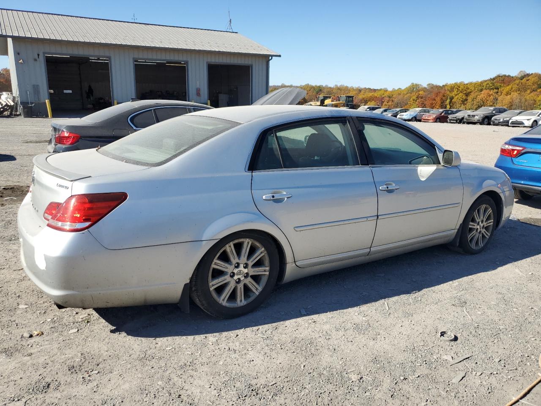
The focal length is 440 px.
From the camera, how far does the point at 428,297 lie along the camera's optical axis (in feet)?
12.5

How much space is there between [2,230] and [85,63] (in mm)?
37456

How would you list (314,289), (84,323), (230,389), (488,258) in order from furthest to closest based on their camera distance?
(488,258) → (314,289) → (84,323) → (230,389)

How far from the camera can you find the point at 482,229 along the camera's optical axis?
4898mm

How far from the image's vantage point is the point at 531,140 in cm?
666

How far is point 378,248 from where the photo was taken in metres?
4.05

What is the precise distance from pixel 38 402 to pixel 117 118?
5.54 metres

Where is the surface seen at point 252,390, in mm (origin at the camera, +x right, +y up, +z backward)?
(-104, -1083, -2553)

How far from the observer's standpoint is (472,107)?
52.6 metres

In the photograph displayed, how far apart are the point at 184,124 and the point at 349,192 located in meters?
1.55

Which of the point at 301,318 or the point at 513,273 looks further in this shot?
the point at 513,273

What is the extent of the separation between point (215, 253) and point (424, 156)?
2490 millimetres

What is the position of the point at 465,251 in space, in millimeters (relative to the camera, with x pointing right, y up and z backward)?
(2137, -535, -4828)

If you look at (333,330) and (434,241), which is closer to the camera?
(333,330)

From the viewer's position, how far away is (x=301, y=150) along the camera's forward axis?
12.3ft

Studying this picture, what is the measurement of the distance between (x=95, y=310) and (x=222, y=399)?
1.48 metres

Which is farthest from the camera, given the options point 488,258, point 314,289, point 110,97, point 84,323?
point 110,97

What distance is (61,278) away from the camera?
2740 millimetres

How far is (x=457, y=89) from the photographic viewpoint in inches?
2237

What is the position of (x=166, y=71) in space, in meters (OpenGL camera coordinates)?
(-9.76, 12.34, -41.44)

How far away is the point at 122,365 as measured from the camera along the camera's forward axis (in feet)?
8.98

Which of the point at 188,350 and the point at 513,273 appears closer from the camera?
the point at 188,350

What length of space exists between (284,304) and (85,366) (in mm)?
1564
